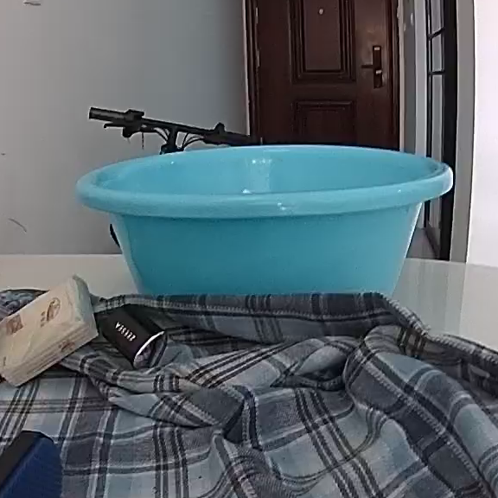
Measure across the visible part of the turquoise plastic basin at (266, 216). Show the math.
True span ~ 21.8 cm
Edge pixels: (109, 220), (418, 220)
Span in pixels = 418 - 109 = 309 px
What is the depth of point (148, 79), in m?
2.178
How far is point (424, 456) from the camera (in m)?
0.237
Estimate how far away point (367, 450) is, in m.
0.240
